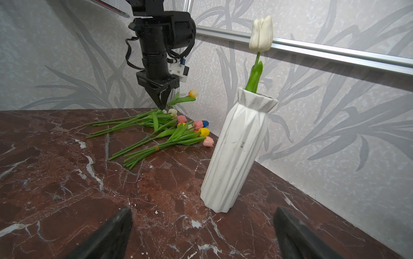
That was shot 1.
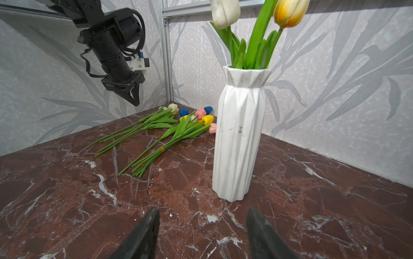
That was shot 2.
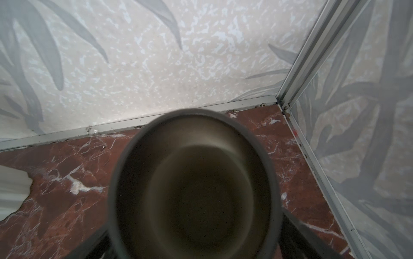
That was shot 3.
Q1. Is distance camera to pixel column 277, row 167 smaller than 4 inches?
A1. no

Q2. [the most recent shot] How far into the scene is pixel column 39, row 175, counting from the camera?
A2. about 11.4 inches

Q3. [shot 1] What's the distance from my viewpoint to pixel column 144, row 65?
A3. about 13.5 inches

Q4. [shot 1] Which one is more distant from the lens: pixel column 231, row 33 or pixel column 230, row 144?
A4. pixel column 231, row 33

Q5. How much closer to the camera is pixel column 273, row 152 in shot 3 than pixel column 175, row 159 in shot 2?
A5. 5.0 inches

